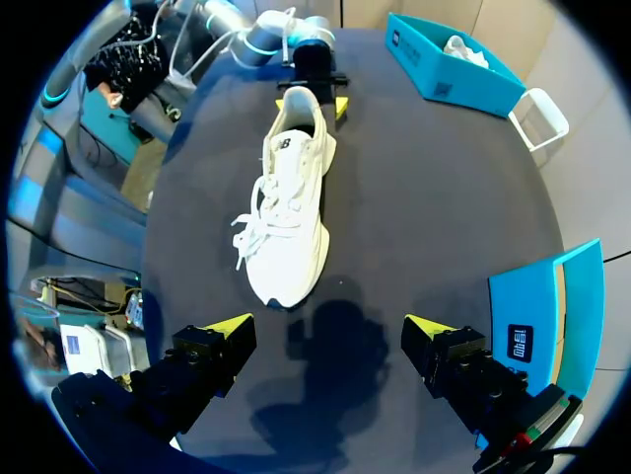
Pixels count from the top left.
The camera sees the surface at 251,384 at a depth of 24 centimetres.
The camera is separated from the surface at 220,404 by 23 centimetres.
The distance between the lens and the surface at 350,278 is 28 centimetres.
